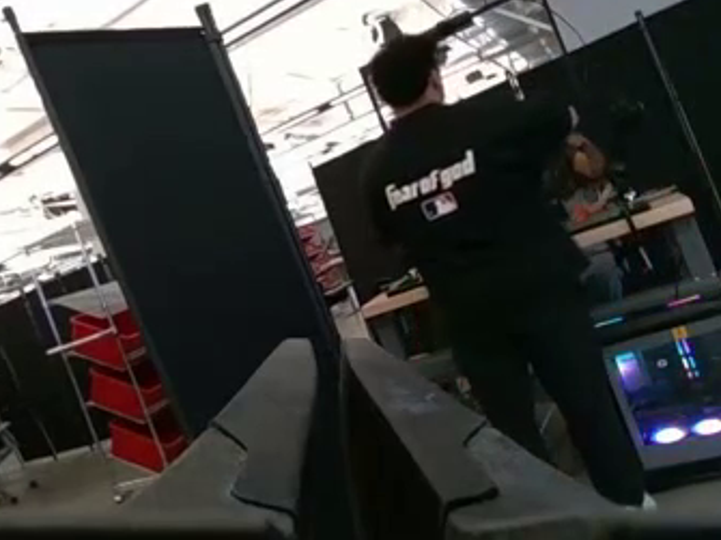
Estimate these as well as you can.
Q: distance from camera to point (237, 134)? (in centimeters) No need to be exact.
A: 164 cm
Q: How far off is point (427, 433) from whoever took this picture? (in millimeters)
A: 75 mm
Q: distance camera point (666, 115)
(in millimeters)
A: 4544 mm
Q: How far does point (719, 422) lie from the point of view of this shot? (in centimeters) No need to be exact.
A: 250 cm
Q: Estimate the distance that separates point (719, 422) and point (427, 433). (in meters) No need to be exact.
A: 2.74 m
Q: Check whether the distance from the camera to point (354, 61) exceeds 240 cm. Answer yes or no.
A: Yes
